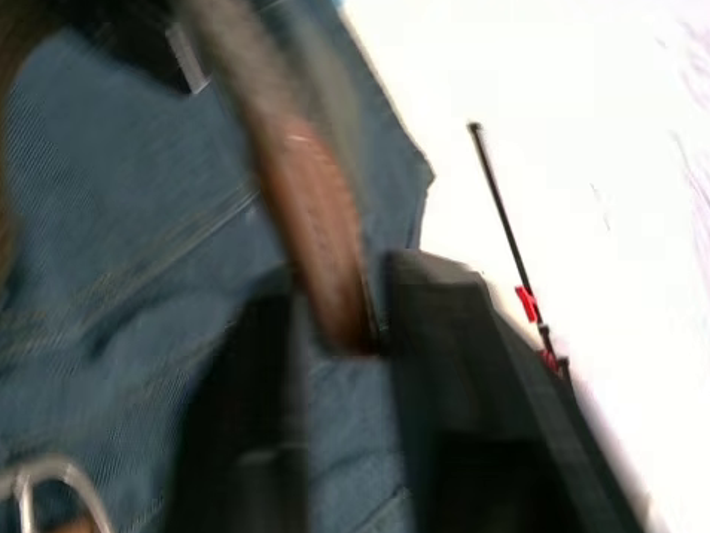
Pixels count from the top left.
how far past the point at (347, 203) is the point at (536, 148), depth-wise
58.2 cm

Can you tell me which is farther away, the point at (49, 299) or the point at (377, 329)?
the point at (49, 299)

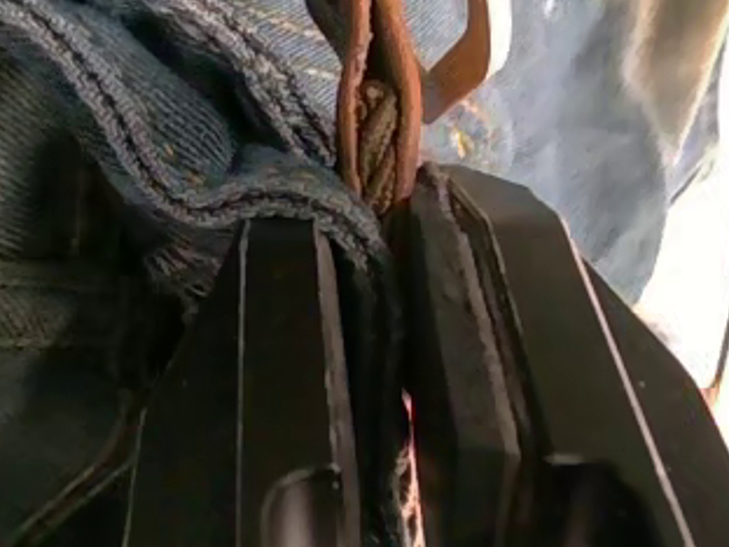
how far past the point at (627, 529) is the point at (99, 40), depth-wise
2.1 cm

Can you tell me which is farther away, the point at (146, 513) or the point at (216, 150)?
the point at (216, 150)

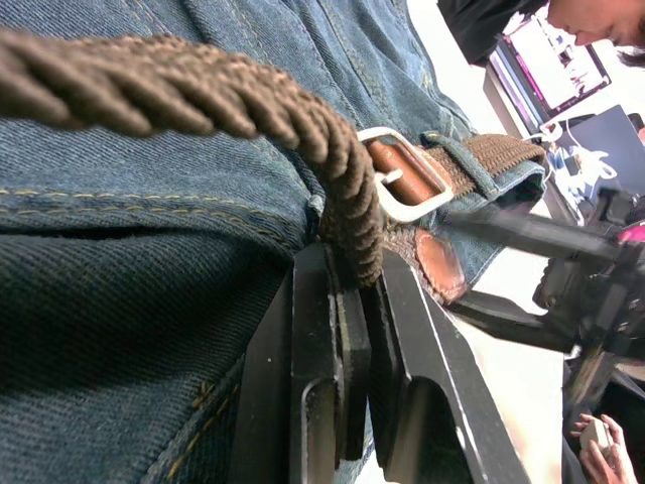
how far past the point at (435, 342) is the point at (274, 153), depth-wise
5.3 cm

